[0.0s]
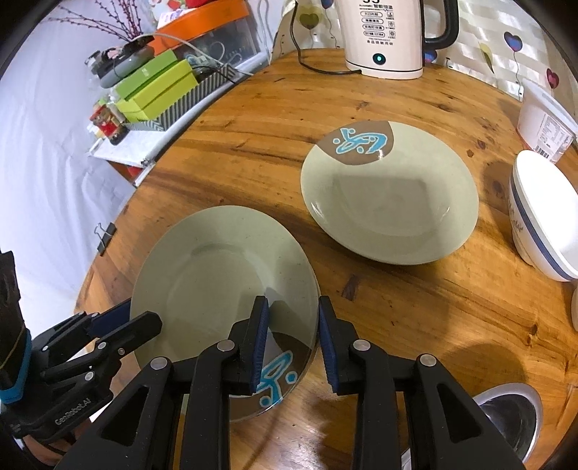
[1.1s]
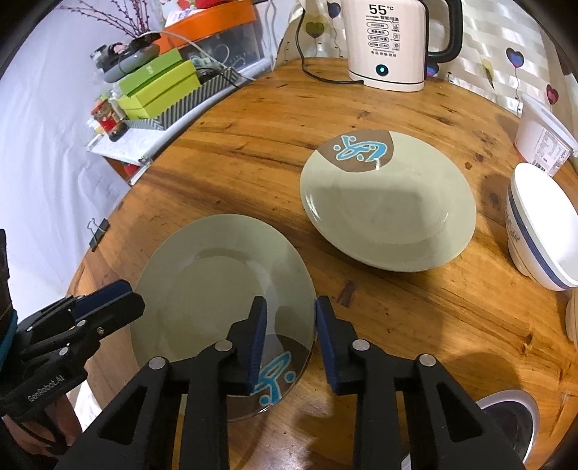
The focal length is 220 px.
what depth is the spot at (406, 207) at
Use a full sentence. The spot at (406, 207) sits 15.7 cm from the camera.
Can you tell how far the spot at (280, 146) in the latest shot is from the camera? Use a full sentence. Along the camera's viewing axis, the spot at (280, 146) in the latest shot is 23.1 cm out.
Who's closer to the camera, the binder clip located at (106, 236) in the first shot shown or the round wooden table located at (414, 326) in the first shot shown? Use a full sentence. Of the binder clip located at (106, 236) in the first shot shown and the round wooden table located at (414, 326) in the first shot shown, nearest the camera position is the round wooden table.
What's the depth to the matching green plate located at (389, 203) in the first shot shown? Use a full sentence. Looking through the camera, the matching green plate located at (389, 203) in the first shot shown is about 15.7 cm away.
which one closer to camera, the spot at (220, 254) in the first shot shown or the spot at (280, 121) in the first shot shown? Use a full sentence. Comparing how far the spot at (220, 254) in the first shot shown and the spot at (280, 121) in the first shot shown are from the camera, the nearer is the spot at (220, 254) in the first shot shown.
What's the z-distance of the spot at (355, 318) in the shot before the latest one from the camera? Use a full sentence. The estimated depth of the spot at (355, 318) in the shot before the latest one from the camera is 13.7 cm.
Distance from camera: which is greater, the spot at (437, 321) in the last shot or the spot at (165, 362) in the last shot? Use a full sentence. Of the two, the spot at (437, 321) in the last shot and the spot at (165, 362) in the last shot, the farther is the spot at (437, 321) in the last shot.
